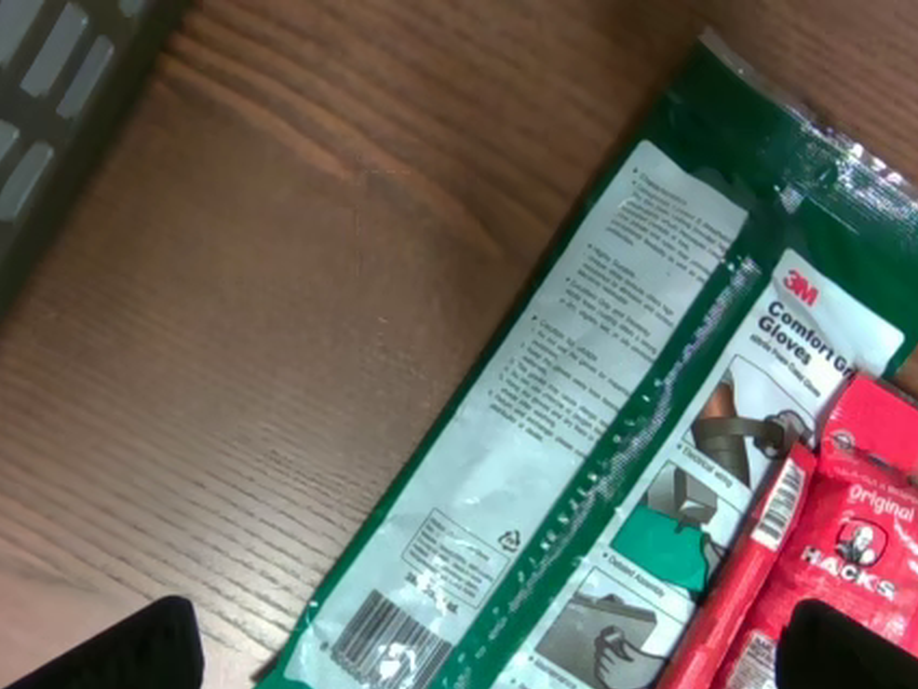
1. Depth to the white barcode near (389, 651), please.
A: 65.6 centimetres B: 16.2 centimetres C: 41.2 centimetres D: 25.9 centimetres
D
2. Side offset from my fingertips to the white barcode near (389, 651)?
A: 3.4 centimetres right B: 3.4 centimetres left
B
